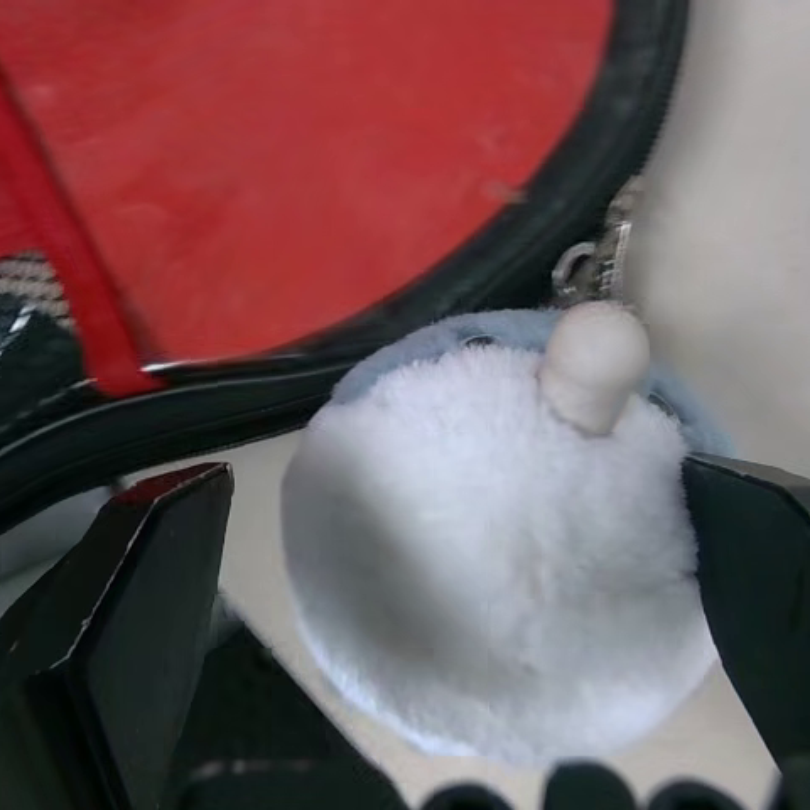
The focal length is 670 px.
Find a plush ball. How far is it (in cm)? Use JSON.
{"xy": [496, 556], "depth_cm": 9.1}
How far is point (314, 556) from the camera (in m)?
0.103
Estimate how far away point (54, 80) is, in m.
0.158
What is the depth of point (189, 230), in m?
0.151
